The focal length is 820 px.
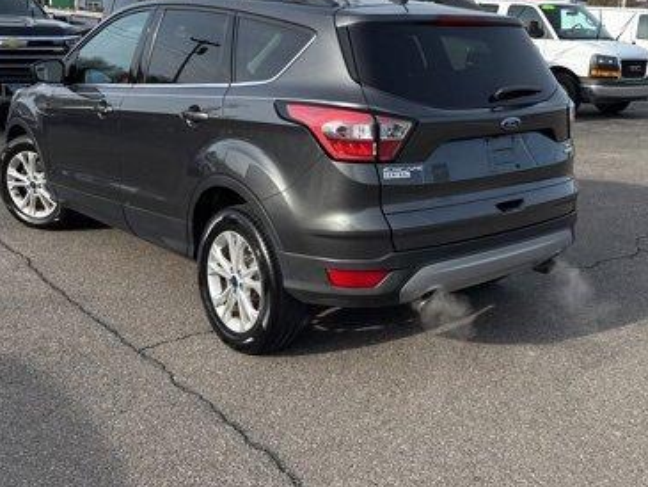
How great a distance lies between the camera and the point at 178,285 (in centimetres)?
522

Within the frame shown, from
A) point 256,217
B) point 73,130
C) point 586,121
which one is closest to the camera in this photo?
point 256,217

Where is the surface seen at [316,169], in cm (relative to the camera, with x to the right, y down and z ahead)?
(-3, -33, 368)

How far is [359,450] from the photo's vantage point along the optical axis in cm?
337

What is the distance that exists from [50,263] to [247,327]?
2.08m

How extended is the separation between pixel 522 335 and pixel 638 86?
11089 millimetres

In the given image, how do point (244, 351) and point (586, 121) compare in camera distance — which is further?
point (586, 121)

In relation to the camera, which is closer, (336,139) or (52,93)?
(336,139)

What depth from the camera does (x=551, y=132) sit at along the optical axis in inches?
171

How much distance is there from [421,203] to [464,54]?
34.5 inches

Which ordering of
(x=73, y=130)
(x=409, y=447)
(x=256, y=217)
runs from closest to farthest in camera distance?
1. (x=409, y=447)
2. (x=256, y=217)
3. (x=73, y=130)

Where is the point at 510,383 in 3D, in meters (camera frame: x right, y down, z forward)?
(0.89, 0.66, 3.91)

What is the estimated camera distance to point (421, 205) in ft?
12.3

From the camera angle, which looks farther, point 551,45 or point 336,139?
point 551,45

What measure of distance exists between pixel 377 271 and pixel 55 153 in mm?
3093

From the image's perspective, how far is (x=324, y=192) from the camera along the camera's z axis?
3.66 m

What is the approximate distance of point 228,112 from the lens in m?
4.15

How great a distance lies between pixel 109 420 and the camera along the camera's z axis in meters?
3.61

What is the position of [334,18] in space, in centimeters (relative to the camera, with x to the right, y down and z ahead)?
(5, -107, 384)

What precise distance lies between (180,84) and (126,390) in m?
1.72

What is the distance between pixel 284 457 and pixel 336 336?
1170 millimetres

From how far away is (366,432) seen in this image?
3.50m

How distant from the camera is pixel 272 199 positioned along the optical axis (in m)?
3.86
